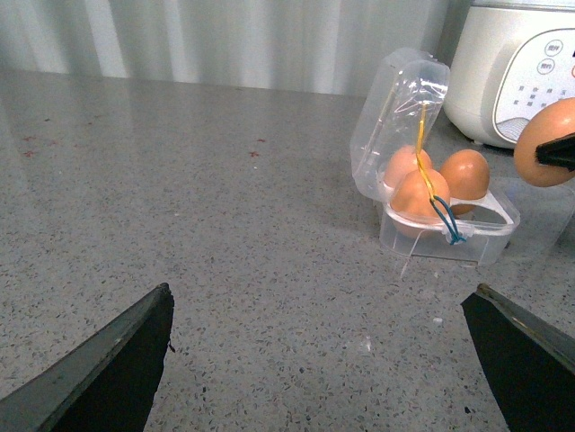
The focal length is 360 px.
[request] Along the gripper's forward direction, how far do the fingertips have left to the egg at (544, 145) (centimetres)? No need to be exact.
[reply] 15 centimetres
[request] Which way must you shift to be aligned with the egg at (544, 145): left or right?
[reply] Right
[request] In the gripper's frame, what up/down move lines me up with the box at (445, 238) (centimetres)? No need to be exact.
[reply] Down 7 centimetres
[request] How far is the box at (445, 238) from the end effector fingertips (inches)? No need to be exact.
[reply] 8 inches
